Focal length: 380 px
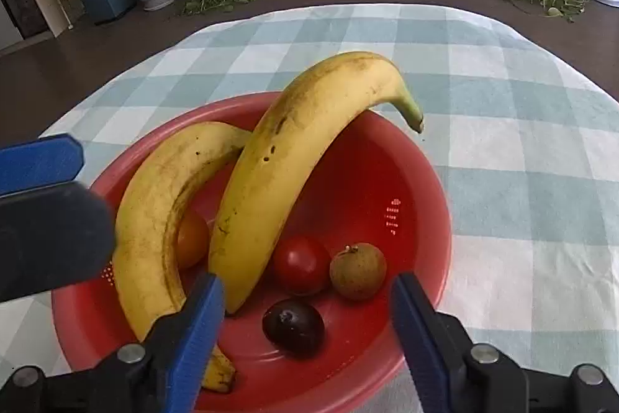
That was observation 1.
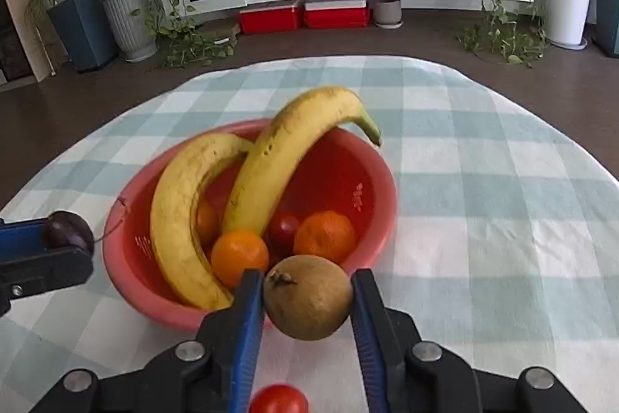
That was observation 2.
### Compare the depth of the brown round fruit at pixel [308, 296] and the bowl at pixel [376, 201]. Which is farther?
the bowl

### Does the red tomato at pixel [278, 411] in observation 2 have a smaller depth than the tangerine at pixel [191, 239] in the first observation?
yes

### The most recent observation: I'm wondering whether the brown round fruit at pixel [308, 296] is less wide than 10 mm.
no

